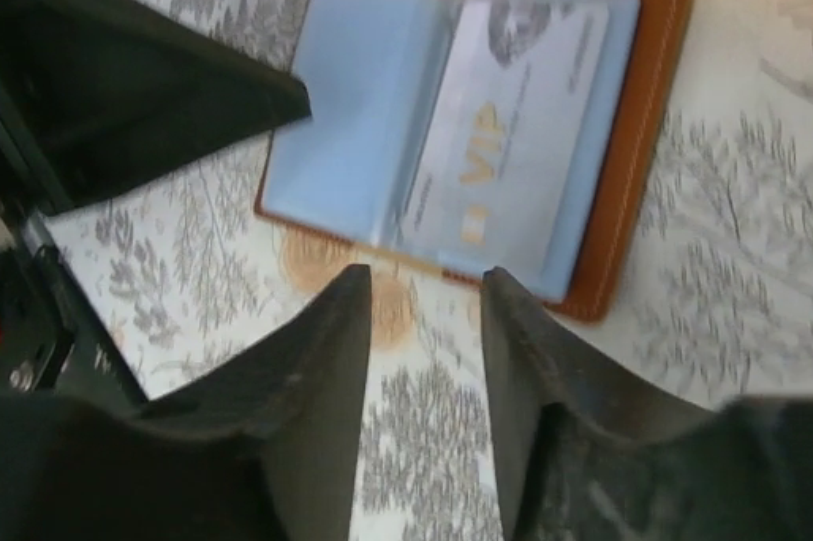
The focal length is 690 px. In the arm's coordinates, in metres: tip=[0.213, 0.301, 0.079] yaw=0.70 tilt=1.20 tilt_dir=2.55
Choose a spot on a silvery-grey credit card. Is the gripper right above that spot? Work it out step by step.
Silvery-grey credit card: at (522, 64)
Where the gripper would land: (566, 305)
Error right in the picture ≈ -0.006 m
Error up in the picture ≈ 0.075 m
Picture right, in the arm's axes = (cos(yaw), sin(yaw)) = (cos(0.70), sin(0.70)) = (0.765, 0.644)
Picture up, in the arm's axes = (-sin(yaw), cos(yaw)) = (-0.644, 0.765)
Move = error right × picture right + error up × picture up = -0.006 × (0.765, 0.644) + 0.075 × (-0.644, 0.765) = (-0.053, 0.054) m
Target = tip + move = (0.213, 0.301) + (-0.053, 0.054) = (0.160, 0.355) m
Distance to move = √((-0.053)² + 0.054²) = 0.076 m
Lined up (within 0.02 m)? 0.076 ≥ 0.02, so no
